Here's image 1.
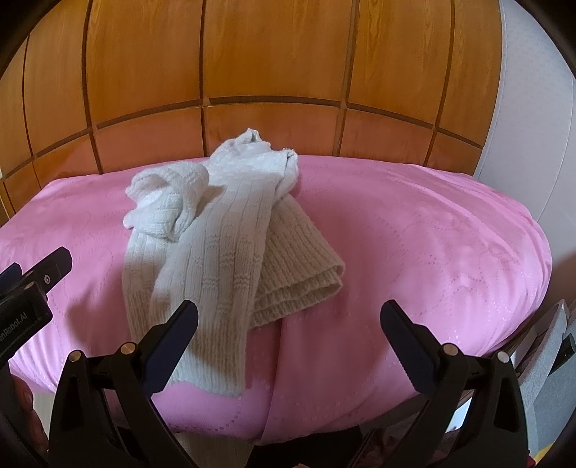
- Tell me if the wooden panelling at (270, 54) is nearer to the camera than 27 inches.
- Yes
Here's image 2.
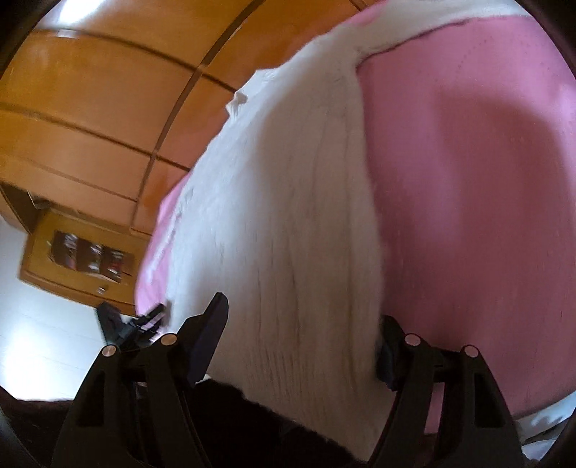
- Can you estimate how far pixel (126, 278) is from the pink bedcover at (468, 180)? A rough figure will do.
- Roughly 100 inches
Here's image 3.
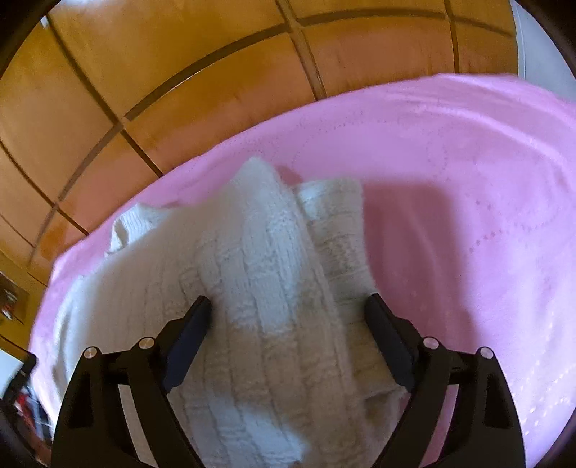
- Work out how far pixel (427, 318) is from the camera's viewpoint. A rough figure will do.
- Roughly 4 inches
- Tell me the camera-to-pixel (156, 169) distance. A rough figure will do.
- Roughly 16 inches
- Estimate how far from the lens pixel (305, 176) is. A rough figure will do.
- Roughly 8 inches
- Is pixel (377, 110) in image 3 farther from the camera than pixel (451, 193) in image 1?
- No
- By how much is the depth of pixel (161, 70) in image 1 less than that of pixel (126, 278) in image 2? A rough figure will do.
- 59 inches
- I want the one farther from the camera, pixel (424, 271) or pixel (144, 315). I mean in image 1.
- Pixel (424, 271)
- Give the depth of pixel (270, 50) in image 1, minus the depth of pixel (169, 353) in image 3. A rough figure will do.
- 12 inches
